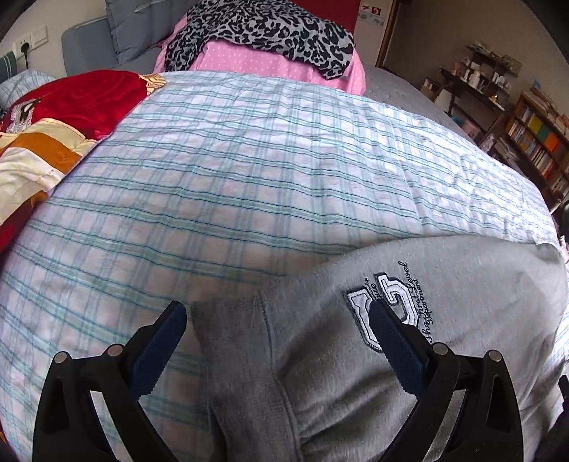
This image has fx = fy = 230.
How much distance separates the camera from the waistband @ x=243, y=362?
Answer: ~103 mm.
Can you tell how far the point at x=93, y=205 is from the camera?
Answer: ~163 mm.
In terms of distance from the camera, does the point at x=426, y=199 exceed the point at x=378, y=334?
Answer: Yes.
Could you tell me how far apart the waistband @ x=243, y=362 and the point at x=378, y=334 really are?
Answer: ~70 mm.
